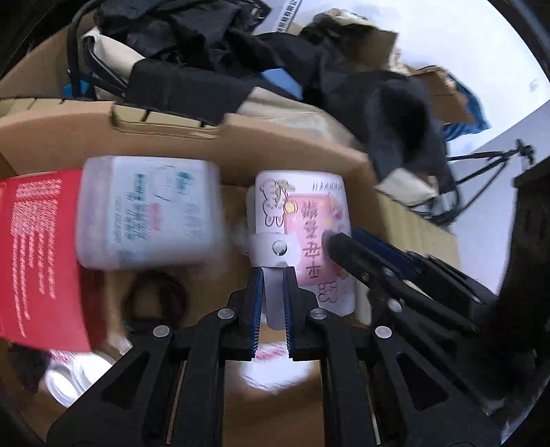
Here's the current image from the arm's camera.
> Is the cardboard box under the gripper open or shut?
Open
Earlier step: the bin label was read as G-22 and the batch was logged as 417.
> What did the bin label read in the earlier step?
G-22
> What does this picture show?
A black robotic gripper reaches into a cardboard box holding a white and pink package, a red item and other objects, with a pile of dark items behind it.
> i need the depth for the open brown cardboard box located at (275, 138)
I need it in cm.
12.4 centimeters
